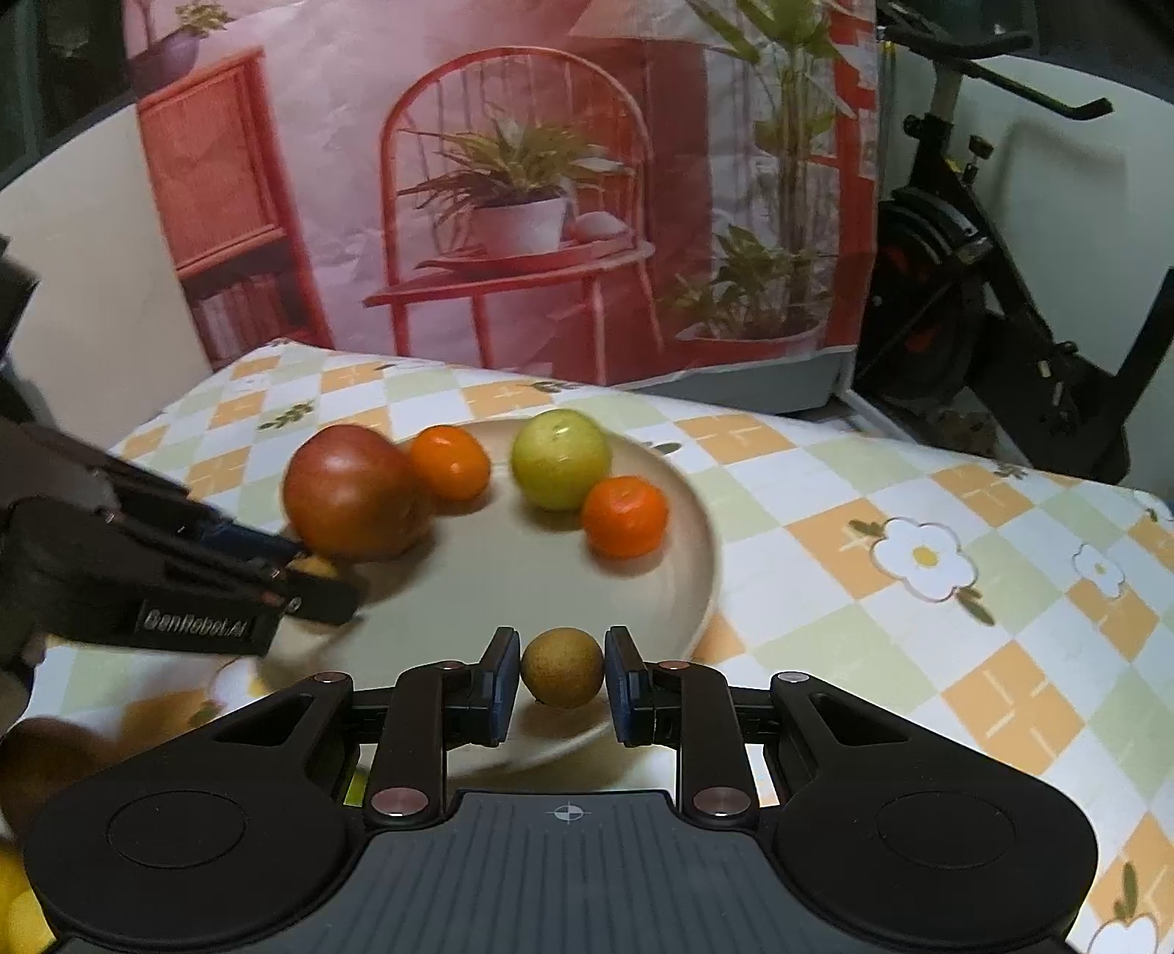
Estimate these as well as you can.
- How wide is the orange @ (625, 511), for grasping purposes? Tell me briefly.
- About 0.037 m.
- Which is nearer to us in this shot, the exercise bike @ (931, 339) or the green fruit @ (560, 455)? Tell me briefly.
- It looks like the green fruit is nearer.
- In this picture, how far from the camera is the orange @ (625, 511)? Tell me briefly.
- It's about 0.223 m away.
